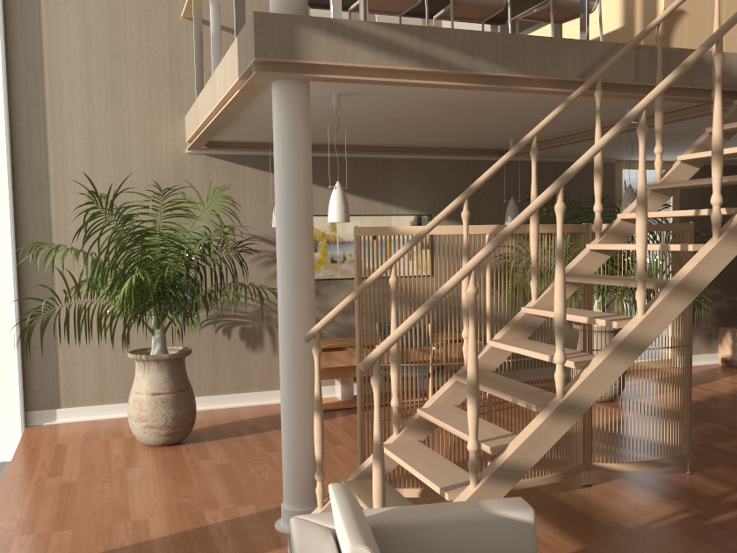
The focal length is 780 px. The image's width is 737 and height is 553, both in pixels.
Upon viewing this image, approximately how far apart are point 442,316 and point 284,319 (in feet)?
13.4

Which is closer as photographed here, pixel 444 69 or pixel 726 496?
pixel 444 69

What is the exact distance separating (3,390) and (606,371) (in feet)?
14.2

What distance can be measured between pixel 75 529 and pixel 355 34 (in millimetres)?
3075

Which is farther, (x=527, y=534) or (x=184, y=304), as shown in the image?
(x=184, y=304)

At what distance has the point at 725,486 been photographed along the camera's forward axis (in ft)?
15.6

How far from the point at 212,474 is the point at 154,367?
3.54ft

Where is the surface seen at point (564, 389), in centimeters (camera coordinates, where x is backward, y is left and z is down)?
(-338, -86, 50)

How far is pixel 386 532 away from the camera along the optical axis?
8.96ft

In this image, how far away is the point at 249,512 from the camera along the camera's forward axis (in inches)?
178

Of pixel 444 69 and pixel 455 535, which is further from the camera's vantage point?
pixel 444 69

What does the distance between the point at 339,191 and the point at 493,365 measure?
1.50 metres

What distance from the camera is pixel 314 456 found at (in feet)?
13.9

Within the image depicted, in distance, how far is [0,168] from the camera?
6.06 meters

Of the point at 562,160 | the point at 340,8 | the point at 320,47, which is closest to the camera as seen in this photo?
the point at 320,47

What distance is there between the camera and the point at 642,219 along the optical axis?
3413 millimetres

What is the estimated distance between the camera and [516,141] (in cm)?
744

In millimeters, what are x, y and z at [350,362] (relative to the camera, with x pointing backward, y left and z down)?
(-6971, 164, 772)

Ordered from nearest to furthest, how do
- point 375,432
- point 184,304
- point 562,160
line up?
point 375,432 → point 184,304 → point 562,160

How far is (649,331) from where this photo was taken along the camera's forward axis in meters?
3.44

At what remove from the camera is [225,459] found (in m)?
5.64

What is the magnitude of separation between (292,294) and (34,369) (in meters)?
3.76

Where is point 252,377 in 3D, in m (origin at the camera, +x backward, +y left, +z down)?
(-7.47, 1.11, 0.97)
